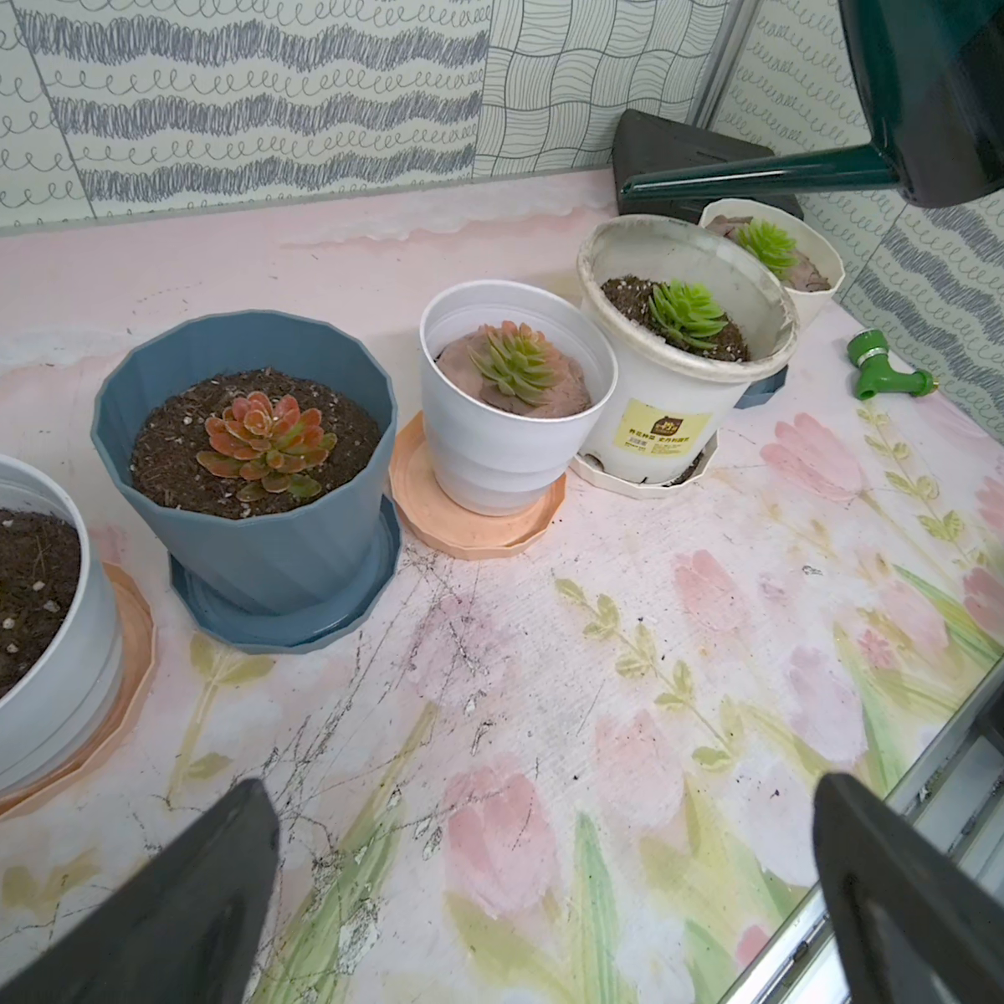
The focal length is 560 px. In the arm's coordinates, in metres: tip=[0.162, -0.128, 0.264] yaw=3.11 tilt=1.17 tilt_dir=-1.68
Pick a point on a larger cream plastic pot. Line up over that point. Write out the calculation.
Larger cream plastic pot: pixel (688, 408)
Where the gripper would land: (450, 925)
Error right in the picture ≈ 0.130 m
Error up in the picture ≈ 0.273 m
Picture right, in the arm's axes = (cos(yaw), sin(yaw)) = (cos(3.11), sin(3.11)) = (-1.000, 0.032)
Picture up, in the arm's axes = (-sin(yaw), cos(yaw)) = (-0.032, -1.000)
Move = error right * picture right + error up * picture up = 0.130 * (-1.000, 0.032) + 0.273 * (-0.032, -1.000) = (-0.139, -0.269) m
New position = tip + move = (0.162, -0.128) + (-0.139, -0.269) = (0.023, -0.397) m
Distance to move = sqrt((-0.139)^2 + (-0.269)^2) = 0.303 m
Already lined up (within 0.02 m)? 0.303 >= 0.02, so no
